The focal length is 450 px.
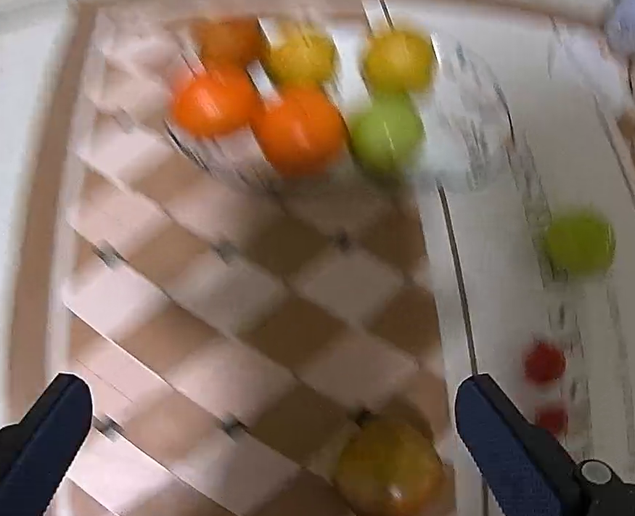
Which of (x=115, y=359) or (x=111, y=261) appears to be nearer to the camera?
(x=115, y=359)

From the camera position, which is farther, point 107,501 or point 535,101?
point 535,101

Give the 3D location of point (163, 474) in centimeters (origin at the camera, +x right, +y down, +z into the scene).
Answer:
(-9.5, 14.0, 24.8)

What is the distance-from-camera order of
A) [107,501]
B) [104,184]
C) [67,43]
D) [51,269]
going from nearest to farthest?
[107,501] → [51,269] → [104,184] → [67,43]

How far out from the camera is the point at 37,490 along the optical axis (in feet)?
0.224

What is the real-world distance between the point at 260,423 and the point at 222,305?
82 millimetres

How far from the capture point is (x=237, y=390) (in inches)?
10.73

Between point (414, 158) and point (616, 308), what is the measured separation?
227mm

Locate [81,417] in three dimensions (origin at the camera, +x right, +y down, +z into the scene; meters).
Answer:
(-0.056, 0.040, 0.092)

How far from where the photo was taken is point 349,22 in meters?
0.391

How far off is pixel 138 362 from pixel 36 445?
0.691 feet

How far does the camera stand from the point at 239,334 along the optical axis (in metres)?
0.285

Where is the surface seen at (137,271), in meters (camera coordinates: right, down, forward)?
(-0.124, 0.010, 0.290)

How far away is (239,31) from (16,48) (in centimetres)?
26.5

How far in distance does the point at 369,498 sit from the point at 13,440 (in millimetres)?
191

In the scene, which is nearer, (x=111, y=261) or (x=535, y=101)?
(x=111, y=261)

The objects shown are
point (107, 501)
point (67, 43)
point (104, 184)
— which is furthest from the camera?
point (67, 43)

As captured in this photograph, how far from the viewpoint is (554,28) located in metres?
0.436

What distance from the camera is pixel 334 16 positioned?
1.283ft

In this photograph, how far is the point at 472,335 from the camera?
30.1cm

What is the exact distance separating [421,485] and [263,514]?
10.4 cm

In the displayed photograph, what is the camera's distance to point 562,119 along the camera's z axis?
1.255ft

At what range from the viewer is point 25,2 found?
34.7 cm
